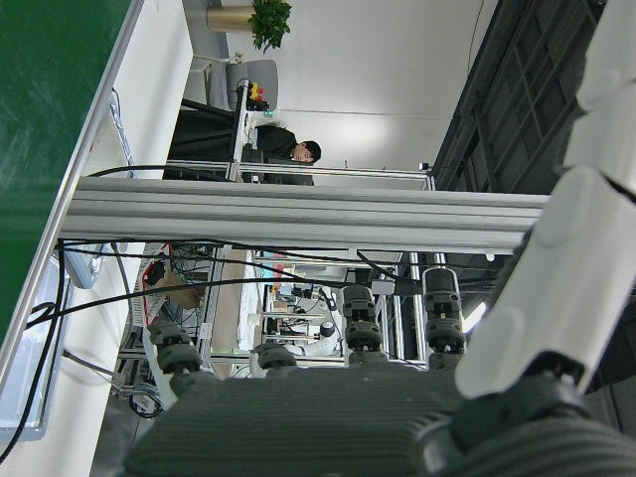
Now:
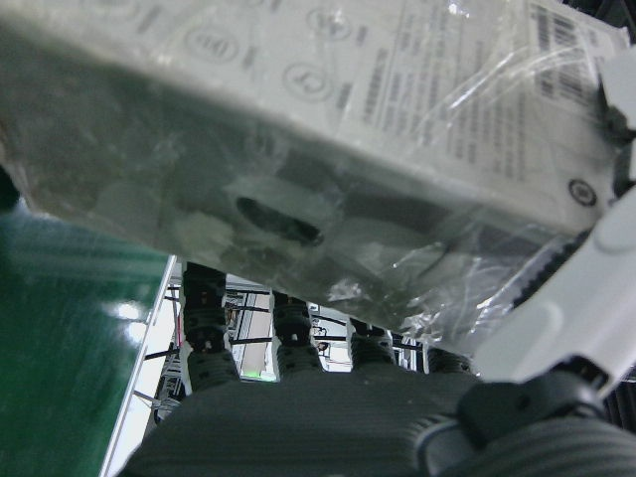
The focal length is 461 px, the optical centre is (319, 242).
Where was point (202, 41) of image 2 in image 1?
out of view
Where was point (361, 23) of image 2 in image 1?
out of view
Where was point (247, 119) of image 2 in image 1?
out of view
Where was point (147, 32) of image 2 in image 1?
out of view
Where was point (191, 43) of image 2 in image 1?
out of view
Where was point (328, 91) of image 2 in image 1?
out of view
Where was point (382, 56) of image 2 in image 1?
out of view
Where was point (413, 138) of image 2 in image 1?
out of view
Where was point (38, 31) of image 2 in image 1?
out of view
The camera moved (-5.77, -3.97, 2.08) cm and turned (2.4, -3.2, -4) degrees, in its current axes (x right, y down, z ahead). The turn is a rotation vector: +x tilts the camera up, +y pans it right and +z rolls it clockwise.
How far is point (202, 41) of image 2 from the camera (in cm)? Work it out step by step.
Match in image 1: out of view, so can't triangulate
Estimated depth ~ 8.5 cm
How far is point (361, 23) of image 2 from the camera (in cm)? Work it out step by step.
Match in image 1: out of view, so can't triangulate
Estimated depth ~ 9.9 cm
